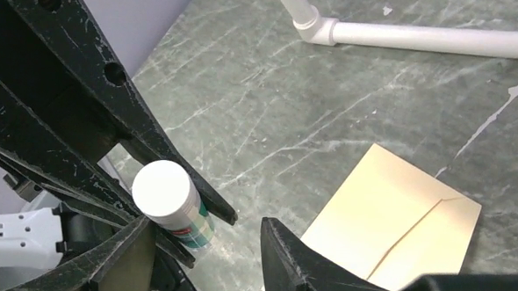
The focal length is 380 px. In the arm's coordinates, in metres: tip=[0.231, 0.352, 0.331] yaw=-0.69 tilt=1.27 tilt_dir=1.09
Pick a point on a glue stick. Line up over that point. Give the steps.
Glue stick: pixel (166, 197)
Spot straight below the gripper: (209, 223)
Error right in the image ≈ 0.004 m
Error up in the image ≈ 0.003 m
Image right, in the arm's axes = (cos(yaw), sin(yaw)) = (cos(-0.69), sin(-0.69)) = (0.771, -0.637)
Image up, in the arm's axes = (-sin(yaw), cos(yaw)) = (0.637, 0.771)
Move = error right × image right + error up × image up = 0.004 × (0.771, -0.637) + 0.003 × (0.637, 0.771) = (0.005, 0.000) m
New position = tip + move = (0.231, 0.352) + (0.005, 0.000) = (0.236, 0.352) m
Distance to move = √(0.005² + 0.000²) = 0.005 m
Lined up to begin with (within 0.02 m)? 0.005 < 0.02, so yes
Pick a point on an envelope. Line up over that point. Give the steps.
Envelope: pixel (391, 228)
Spot straight below the gripper: (209, 223)
Error right in the image ≈ 0.017 m
Error up in the image ≈ 0.050 m
Image right, in the arm's axes = (cos(yaw), sin(yaw)) = (cos(-0.69), sin(-0.69)) = (0.771, -0.637)
Image up, in the arm's axes = (-sin(yaw), cos(yaw)) = (0.637, 0.771)
Move = error right × image right + error up × image up = 0.017 × (0.771, -0.637) + 0.050 × (0.637, 0.771) = (0.045, 0.028) m
New position = tip + move = (0.231, 0.352) + (0.045, 0.028) = (0.276, 0.380) m
Distance to move = √(0.045² + 0.028²) = 0.053 m
Lined up to begin with (within 0.02 m)? 0.053 ≥ 0.02, so no
